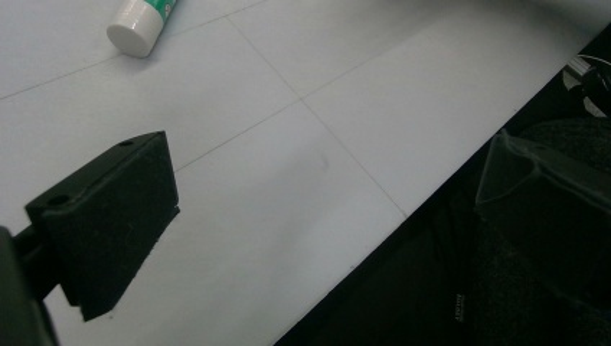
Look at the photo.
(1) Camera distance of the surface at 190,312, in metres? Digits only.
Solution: 0.15
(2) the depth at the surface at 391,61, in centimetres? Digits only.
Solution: 26
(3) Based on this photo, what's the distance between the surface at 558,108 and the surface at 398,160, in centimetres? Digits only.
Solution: 20
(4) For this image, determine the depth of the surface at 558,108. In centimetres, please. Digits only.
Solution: 29
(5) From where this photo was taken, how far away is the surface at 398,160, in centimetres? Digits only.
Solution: 22
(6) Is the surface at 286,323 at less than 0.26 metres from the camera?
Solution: yes
